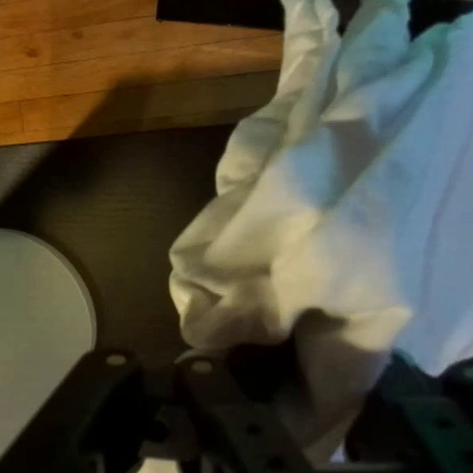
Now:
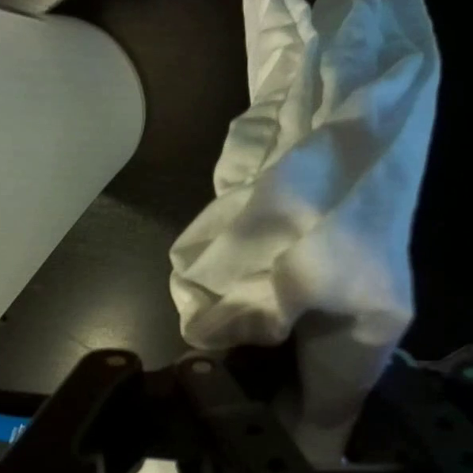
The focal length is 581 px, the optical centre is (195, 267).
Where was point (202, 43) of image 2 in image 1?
[143, 233]
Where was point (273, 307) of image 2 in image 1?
moved
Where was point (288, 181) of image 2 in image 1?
moved
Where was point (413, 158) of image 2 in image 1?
moved
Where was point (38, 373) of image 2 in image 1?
out of view
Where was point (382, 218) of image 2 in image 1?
moved
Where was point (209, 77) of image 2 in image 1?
[157, 266]
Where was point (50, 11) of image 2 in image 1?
out of view
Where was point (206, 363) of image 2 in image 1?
on the gripper
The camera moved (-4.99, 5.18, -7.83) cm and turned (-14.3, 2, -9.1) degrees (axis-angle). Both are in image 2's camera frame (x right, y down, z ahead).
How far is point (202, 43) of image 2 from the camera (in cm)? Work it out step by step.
In image 1: (143, 233)
Lens distortion: small
With the camera's turn undone = (143, 233) rotated by (14.3, -2, 9.1) degrees = (138, 72)
Parallax in x = 138 - 202 = -64 px
Pixels from centre = 138 - 195 = -57 px
Depth = (focal length · move right - pixels from centre · move ahead) / parallax = (581 · (-4.99) - (-57) · (-7.83)) / (-64) = (-2899.19 - 446.31) / (-64) = -3345.5 / (-64) = 52.3 cm
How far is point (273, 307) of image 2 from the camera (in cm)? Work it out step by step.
In image 1: it moved, so can't triangulate
Depth by eye ≈ 13.5 cm
